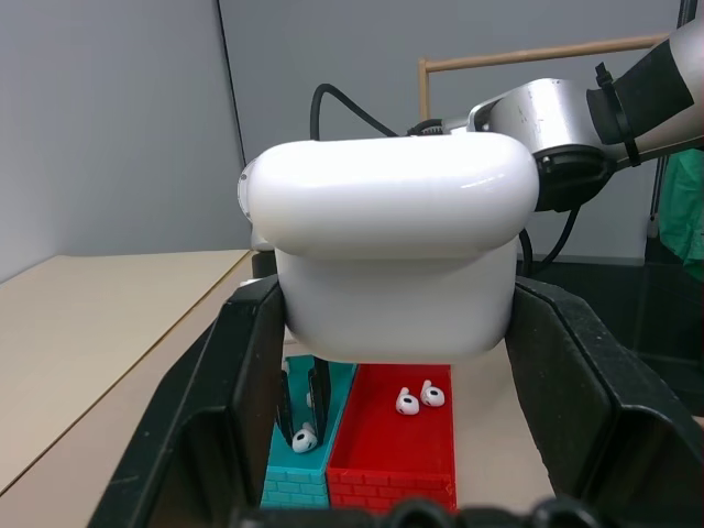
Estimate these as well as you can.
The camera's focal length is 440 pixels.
The camera sees the case @ (x=392, y=257) at a depth of 81mm.
The picture puts the surface at (x=360, y=186) at a depth of 73mm.
The surface at (x=683, y=140) is farther from the camera than the surface at (x=482, y=285) by 168mm.
